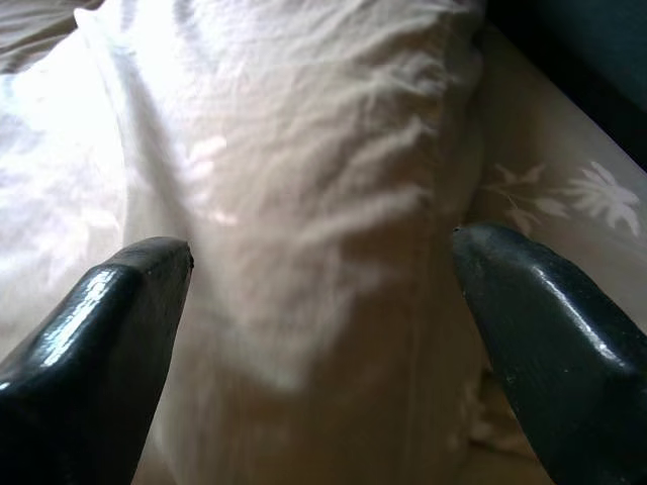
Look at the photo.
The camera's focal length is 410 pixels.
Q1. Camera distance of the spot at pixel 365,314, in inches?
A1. 5.8

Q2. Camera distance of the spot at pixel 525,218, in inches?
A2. 11.7

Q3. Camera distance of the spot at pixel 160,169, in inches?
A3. 7.7

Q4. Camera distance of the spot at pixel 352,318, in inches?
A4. 5.6

